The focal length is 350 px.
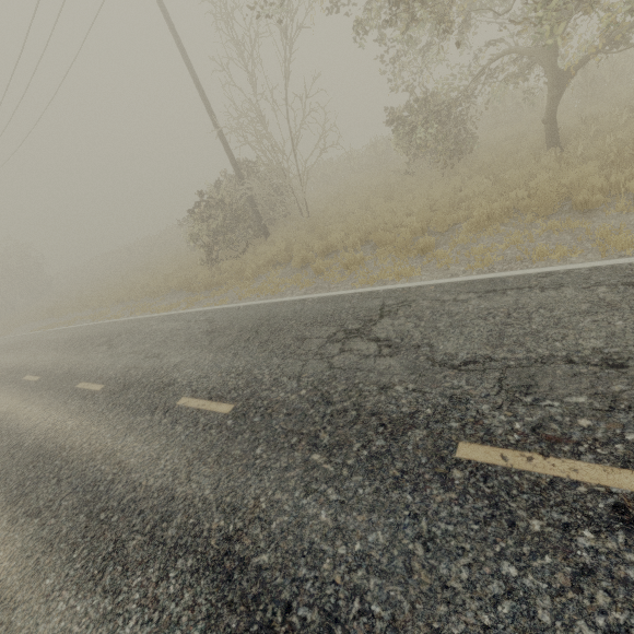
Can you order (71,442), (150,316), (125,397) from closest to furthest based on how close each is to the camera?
(71,442)
(125,397)
(150,316)

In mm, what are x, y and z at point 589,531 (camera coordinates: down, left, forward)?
(1498, -1904, 2339)

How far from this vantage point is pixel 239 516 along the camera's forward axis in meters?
3.73

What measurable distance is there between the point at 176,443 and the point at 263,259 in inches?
334

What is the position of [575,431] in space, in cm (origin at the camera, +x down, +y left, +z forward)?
(100, -226, 296)

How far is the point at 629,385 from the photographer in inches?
122

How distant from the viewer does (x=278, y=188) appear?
18.1 metres

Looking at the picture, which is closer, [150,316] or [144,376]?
[144,376]

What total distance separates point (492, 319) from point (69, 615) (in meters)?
5.96

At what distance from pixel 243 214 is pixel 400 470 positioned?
14.4 meters

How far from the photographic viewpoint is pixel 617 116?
30.9ft

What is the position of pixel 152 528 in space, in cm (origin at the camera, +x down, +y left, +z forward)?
(249, 193, 414)

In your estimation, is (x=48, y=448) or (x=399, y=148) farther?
(x=399, y=148)

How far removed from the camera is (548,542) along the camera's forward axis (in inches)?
94.1

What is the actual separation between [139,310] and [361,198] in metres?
10.8

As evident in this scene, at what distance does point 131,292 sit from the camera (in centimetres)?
1779

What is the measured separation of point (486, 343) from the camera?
4.37 meters

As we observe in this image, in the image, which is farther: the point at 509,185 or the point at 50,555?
the point at 509,185

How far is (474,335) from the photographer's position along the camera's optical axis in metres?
4.62

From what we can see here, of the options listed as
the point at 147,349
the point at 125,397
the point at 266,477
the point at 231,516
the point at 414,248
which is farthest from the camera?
the point at 147,349

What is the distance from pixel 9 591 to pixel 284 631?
3.98m

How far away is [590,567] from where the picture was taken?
2184mm

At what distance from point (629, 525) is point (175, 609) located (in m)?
3.76
